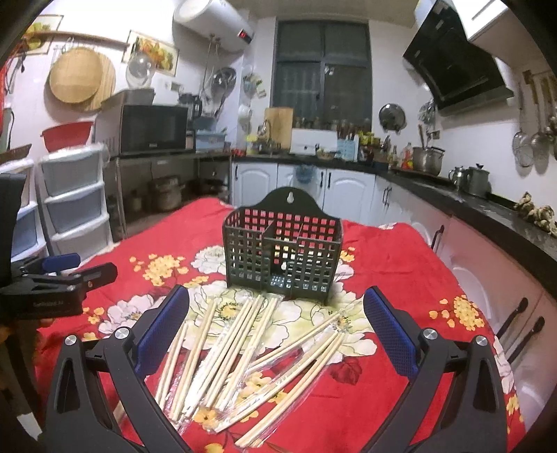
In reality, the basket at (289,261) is 174 mm wide.
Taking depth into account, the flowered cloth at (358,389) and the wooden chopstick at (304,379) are 61 mm apart.
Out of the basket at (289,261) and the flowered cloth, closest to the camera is the flowered cloth.
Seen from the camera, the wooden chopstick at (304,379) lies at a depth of 187 mm.
